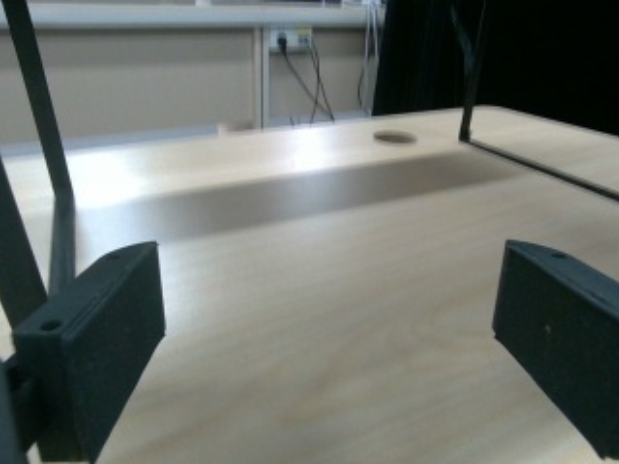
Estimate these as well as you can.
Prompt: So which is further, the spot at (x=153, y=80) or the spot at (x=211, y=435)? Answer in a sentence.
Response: Of the spot at (x=153, y=80) and the spot at (x=211, y=435), the more remote from the camera is the spot at (x=153, y=80).

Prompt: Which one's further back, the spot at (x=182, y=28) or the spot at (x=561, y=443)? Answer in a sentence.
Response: Measured from the camera, the farther of the spot at (x=182, y=28) and the spot at (x=561, y=443) is the spot at (x=182, y=28).

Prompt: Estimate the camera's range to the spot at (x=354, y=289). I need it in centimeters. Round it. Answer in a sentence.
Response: In camera coordinates, the spot at (x=354, y=289) has a depth of 26 centimetres.

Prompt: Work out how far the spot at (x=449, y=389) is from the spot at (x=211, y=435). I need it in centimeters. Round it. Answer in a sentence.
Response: The spot at (x=449, y=389) and the spot at (x=211, y=435) are 11 centimetres apart.

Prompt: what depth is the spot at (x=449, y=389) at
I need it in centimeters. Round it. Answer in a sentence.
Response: The distance from the camera to the spot at (x=449, y=389) is 19 centimetres.

